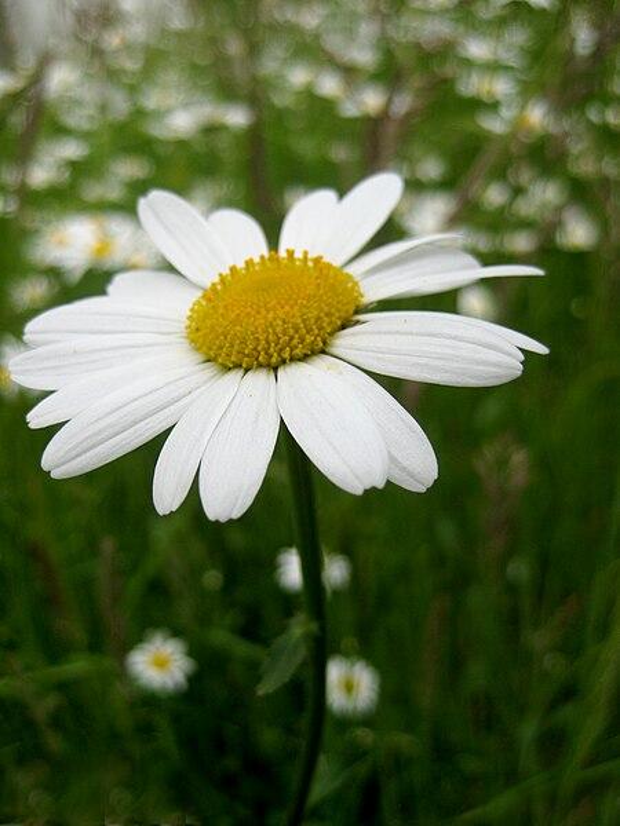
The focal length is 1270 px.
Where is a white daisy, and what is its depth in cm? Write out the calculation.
Pixel: (263, 350)
Edge pixels: (15, 379), (540, 271)
Span in the image = sqrt((540 - 15)^2 + (379 - 271)^2) = 536 px
Physical span ≈ 4.9 cm
Depth = focal length * physical span / span in the image = 1270 * 4.9 / 536 = 11.6 cm
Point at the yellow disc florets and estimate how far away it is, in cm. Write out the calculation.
Pixel: (272, 310)
Edge pixels: (188, 335), (358, 287)
Span in the image = sqrt((358 - 188)^2 + (335 - 287)^2) = 177 px
Physical span ≈ 1.7 cm
Depth = focal length * physical span / span in the image = 1270 * 1.7 / 177 = 12.2 cm
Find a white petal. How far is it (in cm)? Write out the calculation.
Pixel: (448, 328)
Edge pixels: (357, 315), (547, 348)
Span in the image = sqrt((547 - 357)^2 + (348 - 315)^2) = 193 px
Physical span ≈ 1.7 cm
Depth = focal length * physical span / span in the image = 1270 * 1.7 / 193 = 11.2 cm
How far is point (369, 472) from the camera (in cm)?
10.2
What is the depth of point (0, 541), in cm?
17.1
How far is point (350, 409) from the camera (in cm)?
10.7
